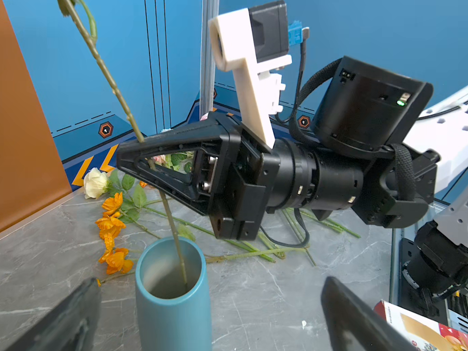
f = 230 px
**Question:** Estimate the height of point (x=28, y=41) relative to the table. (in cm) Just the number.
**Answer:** 33.6

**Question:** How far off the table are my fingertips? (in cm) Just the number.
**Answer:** 33.6

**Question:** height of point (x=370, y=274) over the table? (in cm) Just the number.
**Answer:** 0.0

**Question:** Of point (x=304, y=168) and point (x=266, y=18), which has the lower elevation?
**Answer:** point (x=304, y=168)

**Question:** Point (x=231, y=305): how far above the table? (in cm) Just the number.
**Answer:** 0.0

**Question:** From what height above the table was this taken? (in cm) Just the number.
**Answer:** 43.1

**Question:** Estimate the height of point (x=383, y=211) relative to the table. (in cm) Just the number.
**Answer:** 29.4

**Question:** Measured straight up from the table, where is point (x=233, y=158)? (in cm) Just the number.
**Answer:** 34.0

